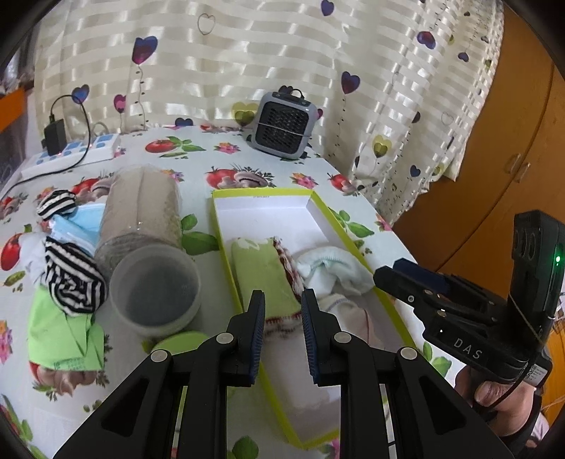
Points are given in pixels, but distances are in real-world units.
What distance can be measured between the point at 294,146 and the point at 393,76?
12.91 inches

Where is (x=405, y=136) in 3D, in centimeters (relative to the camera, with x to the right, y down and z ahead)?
(49.8, -41.8, 70.3)

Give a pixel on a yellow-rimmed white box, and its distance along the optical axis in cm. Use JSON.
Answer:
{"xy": [261, 193], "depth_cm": 28.7}

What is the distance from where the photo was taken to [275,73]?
16.16 inches

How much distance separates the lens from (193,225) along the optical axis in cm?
25.1

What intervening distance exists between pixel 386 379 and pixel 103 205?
0.30 meters

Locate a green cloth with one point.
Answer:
(64,335)

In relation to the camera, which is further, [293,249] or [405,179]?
[405,179]

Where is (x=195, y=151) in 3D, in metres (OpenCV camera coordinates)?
(-0.169, -0.174, 0.378)

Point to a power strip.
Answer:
(71, 155)

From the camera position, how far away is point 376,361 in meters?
0.07

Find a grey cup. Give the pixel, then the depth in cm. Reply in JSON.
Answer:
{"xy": [155, 290], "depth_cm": 12.8}

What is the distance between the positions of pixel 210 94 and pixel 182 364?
1.709 ft

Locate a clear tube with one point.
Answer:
[141, 219]

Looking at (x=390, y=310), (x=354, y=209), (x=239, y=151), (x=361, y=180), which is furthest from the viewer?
(x=361, y=180)

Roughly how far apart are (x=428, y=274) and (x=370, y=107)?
0.47m

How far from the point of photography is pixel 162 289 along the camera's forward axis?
130mm

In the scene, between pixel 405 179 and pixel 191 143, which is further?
pixel 405 179

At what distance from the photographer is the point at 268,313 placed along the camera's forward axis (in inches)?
5.73

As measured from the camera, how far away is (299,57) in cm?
38.6

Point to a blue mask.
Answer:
[83, 226]

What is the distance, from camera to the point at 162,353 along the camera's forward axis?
0.07 m

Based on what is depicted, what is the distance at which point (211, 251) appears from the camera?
233 millimetres
